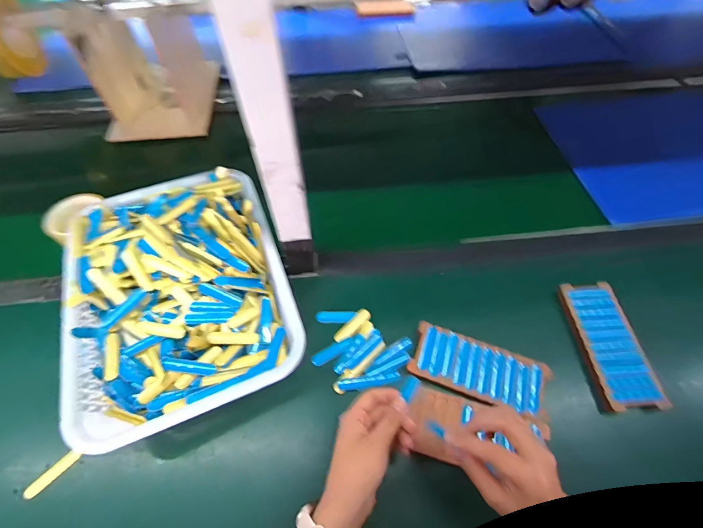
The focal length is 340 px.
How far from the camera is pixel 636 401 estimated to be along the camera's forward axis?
16.71 inches

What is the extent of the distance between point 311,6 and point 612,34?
0.810 metres

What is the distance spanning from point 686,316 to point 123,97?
119.2cm

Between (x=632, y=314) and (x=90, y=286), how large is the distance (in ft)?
3.277

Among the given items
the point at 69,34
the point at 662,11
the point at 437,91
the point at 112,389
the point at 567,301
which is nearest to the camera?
the point at 112,389

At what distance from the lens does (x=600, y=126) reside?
887 millimetres

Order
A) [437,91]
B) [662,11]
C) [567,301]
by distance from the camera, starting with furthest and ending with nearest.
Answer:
1. [662,11]
2. [437,91]
3. [567,301]

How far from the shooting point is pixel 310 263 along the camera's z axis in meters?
0.538

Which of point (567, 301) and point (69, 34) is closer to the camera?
point (567, 301)

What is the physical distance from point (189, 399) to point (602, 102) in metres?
1.101

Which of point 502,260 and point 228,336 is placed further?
point 502,260

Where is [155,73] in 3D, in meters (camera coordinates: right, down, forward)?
(-0.459, -0.446, 0.793)

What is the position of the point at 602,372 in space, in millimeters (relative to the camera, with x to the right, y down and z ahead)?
(328, 142, 442)

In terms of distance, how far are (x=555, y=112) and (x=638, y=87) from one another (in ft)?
0.871

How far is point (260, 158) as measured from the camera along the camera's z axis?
338 mm

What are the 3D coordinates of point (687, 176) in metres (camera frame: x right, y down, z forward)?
(0.688, -0.180, 0.693)

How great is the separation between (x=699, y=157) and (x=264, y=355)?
33.92 inches

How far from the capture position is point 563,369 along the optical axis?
1.552ft

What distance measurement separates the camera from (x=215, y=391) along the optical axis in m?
0.397

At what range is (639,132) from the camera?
77.3 centimetres

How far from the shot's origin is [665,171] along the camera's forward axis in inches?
28.97

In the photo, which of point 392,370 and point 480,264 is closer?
point 392,370

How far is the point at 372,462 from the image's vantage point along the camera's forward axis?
1.060 ft
